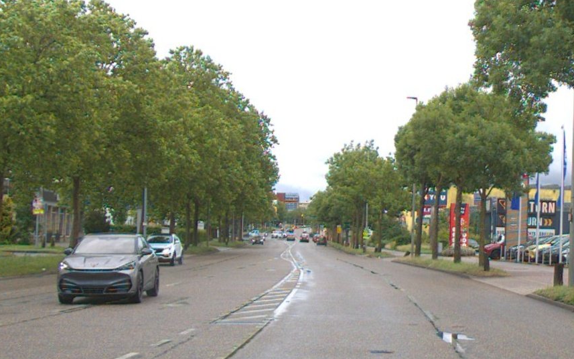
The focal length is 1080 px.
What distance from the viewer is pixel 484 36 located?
22.2 meters

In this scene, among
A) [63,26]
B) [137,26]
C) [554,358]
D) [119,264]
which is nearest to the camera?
[554,358]

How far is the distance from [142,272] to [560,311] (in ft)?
32.4

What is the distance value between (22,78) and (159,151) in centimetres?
1609

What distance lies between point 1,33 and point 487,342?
31.9 metres

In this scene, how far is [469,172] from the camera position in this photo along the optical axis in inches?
1653

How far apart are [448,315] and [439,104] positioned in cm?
2986

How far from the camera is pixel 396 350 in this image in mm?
15346

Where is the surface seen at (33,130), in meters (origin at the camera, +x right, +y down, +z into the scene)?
(-9.74, -1.76, 43.44)

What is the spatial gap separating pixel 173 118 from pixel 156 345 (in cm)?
4138

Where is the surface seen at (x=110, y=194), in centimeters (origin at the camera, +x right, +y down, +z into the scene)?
(-1180, 103, 7507)

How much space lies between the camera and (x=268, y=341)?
56.2ft

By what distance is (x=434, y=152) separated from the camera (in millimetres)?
43227

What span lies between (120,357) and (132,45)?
44.1 m

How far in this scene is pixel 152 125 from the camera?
182 ft

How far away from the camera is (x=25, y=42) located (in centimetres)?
4350

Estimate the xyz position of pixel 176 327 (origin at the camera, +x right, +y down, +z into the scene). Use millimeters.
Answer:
(-1963, 2536, 19593)

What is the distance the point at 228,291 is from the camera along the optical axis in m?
32.1

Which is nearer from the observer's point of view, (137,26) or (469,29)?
(469,29)

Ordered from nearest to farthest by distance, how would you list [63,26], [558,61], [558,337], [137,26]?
[558,337] < [558,61] < [63,26] < [137,26]

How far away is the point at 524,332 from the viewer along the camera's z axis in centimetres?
1829

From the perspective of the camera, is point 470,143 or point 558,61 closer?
point 558,61

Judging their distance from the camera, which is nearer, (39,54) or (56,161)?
(56,161)
